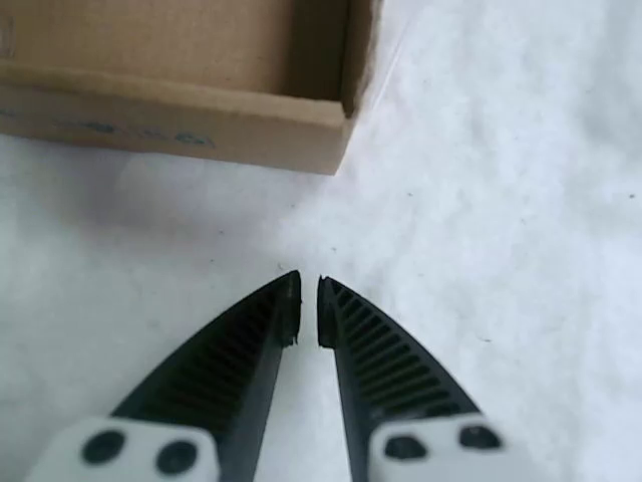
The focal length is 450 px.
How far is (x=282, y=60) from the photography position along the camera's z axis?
16.4 cm

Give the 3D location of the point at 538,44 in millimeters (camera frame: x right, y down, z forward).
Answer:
(77, -74, 170)

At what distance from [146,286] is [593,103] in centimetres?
17.6

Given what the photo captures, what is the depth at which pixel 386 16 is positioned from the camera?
0.17 metres

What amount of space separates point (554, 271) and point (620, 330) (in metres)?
0.03

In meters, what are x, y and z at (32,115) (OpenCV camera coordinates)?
(-0.085, -0.035, 0.128)

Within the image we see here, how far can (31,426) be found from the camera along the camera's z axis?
0.510 feet

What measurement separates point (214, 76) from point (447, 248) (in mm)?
105

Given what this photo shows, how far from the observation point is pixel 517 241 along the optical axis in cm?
16.6

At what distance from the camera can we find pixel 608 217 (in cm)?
16.8

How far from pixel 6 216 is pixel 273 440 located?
4.88 inches

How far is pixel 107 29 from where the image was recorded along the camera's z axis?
0.16 m

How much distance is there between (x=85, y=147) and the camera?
0.537ft

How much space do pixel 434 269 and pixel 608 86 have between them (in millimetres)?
94

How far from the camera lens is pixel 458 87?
169 millimetres

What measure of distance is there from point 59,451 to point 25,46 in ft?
0.50

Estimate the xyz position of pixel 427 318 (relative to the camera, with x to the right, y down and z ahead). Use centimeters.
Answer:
(3.4, 2.8, 16.3)

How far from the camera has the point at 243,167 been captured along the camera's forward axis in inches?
6.49
